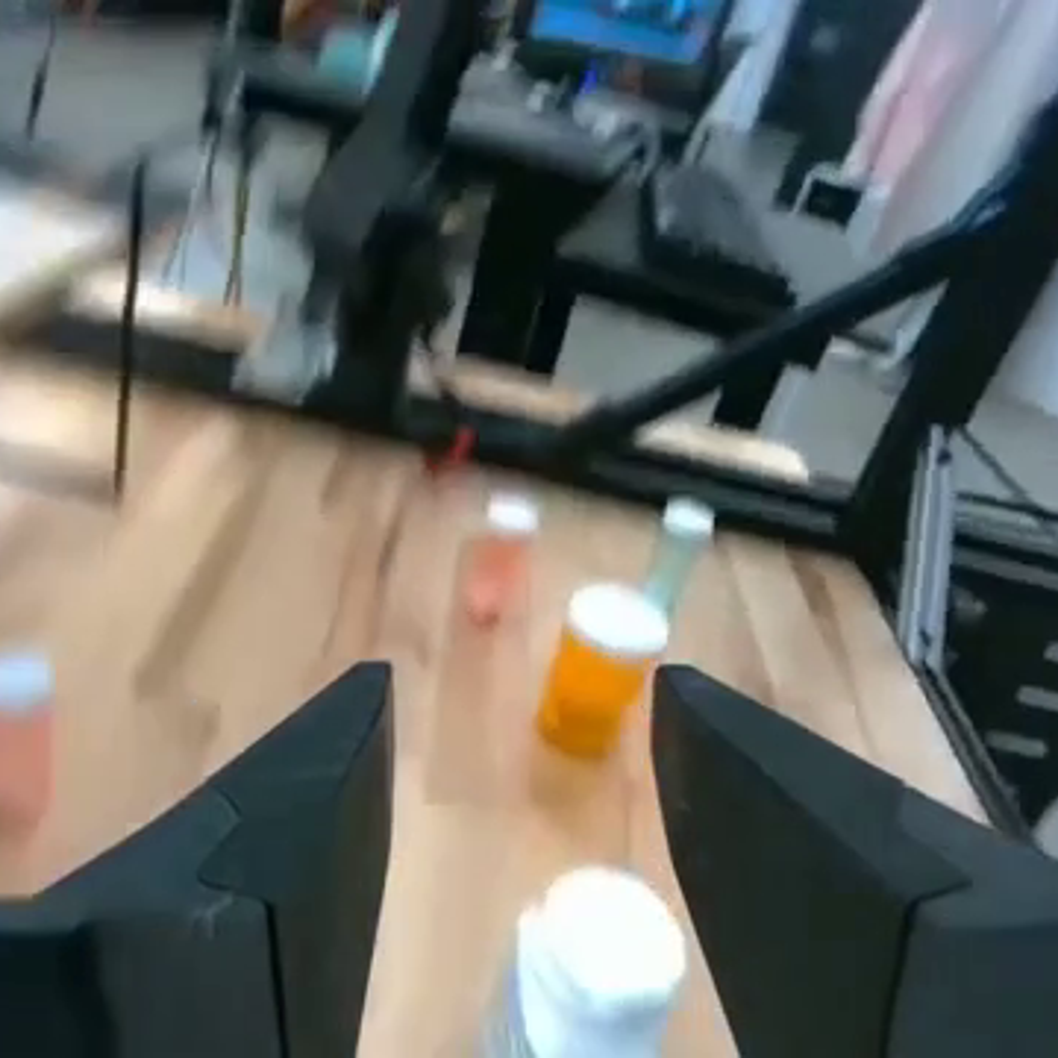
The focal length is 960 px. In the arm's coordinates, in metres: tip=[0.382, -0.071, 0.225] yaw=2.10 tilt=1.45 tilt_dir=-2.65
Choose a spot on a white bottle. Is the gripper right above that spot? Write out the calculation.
White bottle: pixel (592, 983)
Where the gripper would land: below the image
Offset right in the image ≈ 0.063 m
Offset up in the image ≈ 0.070 m
Image right, in the arm's axes = (cos(yaw), sin(yaw)) = (cos(2.10), sin(2.10)) = (-0.505, 0.863)
Image up, in the arm's axes = (-sin(yaw), cos(yaw)) = (-0.863, -0.505)
Move = offset right · image right + offset up · image up = 0.063 · (-0.505, 0.863) + 0.070 · (-0.863, -0.505) = (-0.092, 0.019) m
New position = tip + move = (0.382, -0.071) + (-0.092, 0.019) = (0.290, -0.052) m
Distance to move = √((-0.092)² + 0.019²) = 0.094 m
Lined up (within 0.02 m)? 0.094 ≥ 0.02, so no
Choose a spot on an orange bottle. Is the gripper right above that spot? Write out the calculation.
Orange bottle: pixel (612, 648)
Where the gripper would land: below the image
Offset right in the image ≈ 0.100 m
Offset up in the image ≈ 0.242 m
Image right, in the arm's axes = (cos(yaw), sin(yaw)) = (cos(2.10), sin(2.10)) = (-0.505, 0.863)
Image up, in the arm's axes = (-sin(yaw), cos(yaw)) = (-0.863, -0.505)
Move = offset right · image right + offset up · image up = 0.100 · (-0.505, 0.863) + 0.242 · (-0.863, -0.505) = (-0.259, -0.036) m
New position = tip + move = (0.382, -0.071) + (-0.259, -0.036) = (0.123, -0.107) m
Distance to move = √((-0.259)² + (-0.036)²) = 0.261 m
Lined up (within 0.02 m)? 0.261 ≥ 0.02, so no
